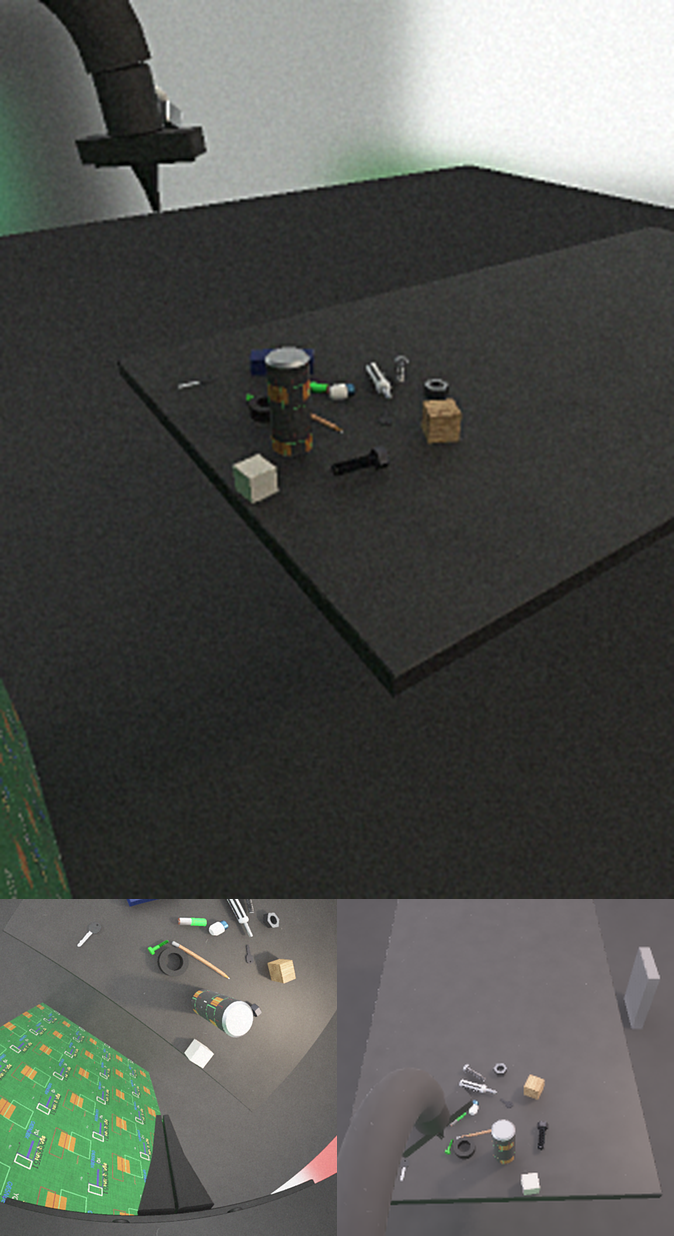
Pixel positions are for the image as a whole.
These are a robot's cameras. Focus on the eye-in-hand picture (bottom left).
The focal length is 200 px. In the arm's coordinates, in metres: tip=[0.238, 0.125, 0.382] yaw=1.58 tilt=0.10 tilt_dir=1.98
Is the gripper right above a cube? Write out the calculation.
Cube: at (198, 1053)
Going straight down, the gripper lands at: (129, 1006)
Offset right in the image ≈ 0.130 m
Offset up in the image ≈ -0.084 m
Image right, in the arm's axes = (cos(yaw), sin(yaw)) = (cos(1.58), sin(1.58)) = (-0.009, 1.000)
Image up, in the arm's axes = (-sin(yaw), cos(yaw)) = (-1.000, -0.009)
Move = offset right × image right + offset up × image up = 0.130 × (-0.009, 1.000) + (-0.084) × (-1.000, -0.009) = (0.083, 0.131) m
New position = tip + move = (0.238, 0.125) + (0.083, 0.131) = (0.321, 0.256) m
Length of the move = √(0.083² + 0.131²) = 0.155 m
Lined up (within 0.02 m)? 0.155 ≥ 0.02, so no
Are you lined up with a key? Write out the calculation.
Key: at (92, 930)
Going straight down, the gripper lands at: (129, 1006)
Offset right in the image ≈ -0.063 m
Offset up in the image ≈ 0.143 m
Image right, in the arm's axes = (cos(yaw), sin(yaw)) = (cos(1.58), sin(1.58)) = (-0.009, 1.000)
Image up, in the arm's axes = (-sin(yaw), cos(yaw)) = (-1.000, -0.009)
Move = offset right × image right + offset up × image up = -0.063 × (-0.009, 1.000) + 0.143 × (-1.000, -0.009) = (-0.142, -0.064) m
New position = tip + move = (0.238, 0.125) + (-0.142, -0.064) = (0.096, 0.061) m
Length of the move = √((-0.142)² + (-0.064)²) = 0.156 m
Lined up (within 0.02 m)? 0.156 ≥ 0.02, so no
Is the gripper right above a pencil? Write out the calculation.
Pencil: at (199, 959)
Going straight down, the gripper lands at: (129, 1006)
Offset right in the image ≈ 0.128 m
Offset up in the image ≈ 0.093 m
Image right, in the arm's axes = (cos(yaw), sin(yaw)) = (cos(1.58), sin(1.58)) = (-0.009, 1.000)
Image up, in the arm's axes = (-sin(yaw), cos(yaw)) = (-1.000, -0.009)
Move = offset right × image right + offset up × image up = 0.128 × (-0.009, 1.000) + 0.093 × (-1.000, -0.009) = (-0.094, 0.127) m
New position = tip + move = (0.238, 0.125) + (-0.094, 0.127) = (0.144, 0.252) m
Length of the move = √((-0.094)² + 0.127²) = 0.158 m
Lined up (within 0.02 m)? 0.158 ≥ 0.02, so no
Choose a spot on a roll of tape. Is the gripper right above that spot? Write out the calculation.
Roll of tape: at (181, 957)
Going straight down, the gripper lands at: (129, 1006)
Offset right in the image ≈ 0.091 m
Offset up in the image ≈ 0.092 m
Image right, in the arm's axes = (cos(yaw), sin(yaw)) = (cos(1.58), sin(1.58)) = (-0.009, 1.000)
Image up, in the arm's axes = (-sin(yaw), cos(yaw)) = (-1.000, -0.009)
Move = offset right × image right + offset up × image up = 0.091 × (-0.009, 1.000) + 0.092 × (-1.000, -0.009) = (-0.093, 0.090) m
New position = tip + move = (0.238, 0.125) + (-0.093, 0.090) = (0.145, 0.215) m
Length of the move = √((-0.093)² + 0.090²) = 0.129 m
Lined up (within 0.02 m)? 0.129 ≥ 0.02, so no
